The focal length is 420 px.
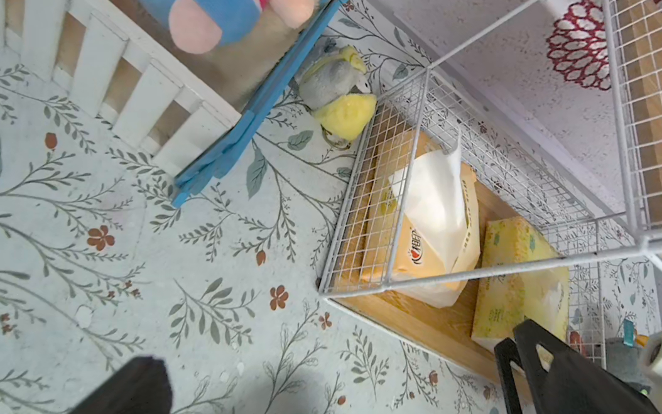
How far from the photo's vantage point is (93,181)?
11.09 inches

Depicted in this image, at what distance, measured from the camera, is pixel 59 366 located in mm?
260

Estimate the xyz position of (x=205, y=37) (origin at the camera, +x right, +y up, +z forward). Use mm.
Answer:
(-70, 90, 233)

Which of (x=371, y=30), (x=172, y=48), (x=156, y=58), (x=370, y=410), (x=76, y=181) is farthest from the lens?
(x=371, y=30)

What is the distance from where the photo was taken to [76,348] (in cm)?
26.5

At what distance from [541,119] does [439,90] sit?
21.9 centimetres

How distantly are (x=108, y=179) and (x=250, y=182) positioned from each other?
0.314ft

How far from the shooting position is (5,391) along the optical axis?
0.246 m

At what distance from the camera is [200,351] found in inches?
11.80

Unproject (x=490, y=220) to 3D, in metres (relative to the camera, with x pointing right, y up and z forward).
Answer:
(0.187, -0.013, 0.486)

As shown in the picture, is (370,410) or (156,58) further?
(370,410)

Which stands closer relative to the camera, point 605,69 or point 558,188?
point 605,69

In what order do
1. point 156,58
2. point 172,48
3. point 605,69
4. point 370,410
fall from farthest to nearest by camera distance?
point 605,69, point 370,410, point 172,48, point 156,58

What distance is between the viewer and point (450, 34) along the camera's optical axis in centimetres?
52.9

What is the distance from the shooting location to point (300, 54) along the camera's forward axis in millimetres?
266

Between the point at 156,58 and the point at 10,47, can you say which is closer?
the point at 156,58

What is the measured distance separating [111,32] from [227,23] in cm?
6.0

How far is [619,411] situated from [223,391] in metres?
0.268

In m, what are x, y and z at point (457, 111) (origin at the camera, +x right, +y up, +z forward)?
(0.161, 0.115, 0.517)

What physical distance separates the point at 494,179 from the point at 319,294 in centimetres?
29.7

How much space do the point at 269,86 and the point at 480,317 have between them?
0.985ft

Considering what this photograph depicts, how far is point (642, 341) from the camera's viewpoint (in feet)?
1.820

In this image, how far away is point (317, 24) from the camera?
28.3 cm
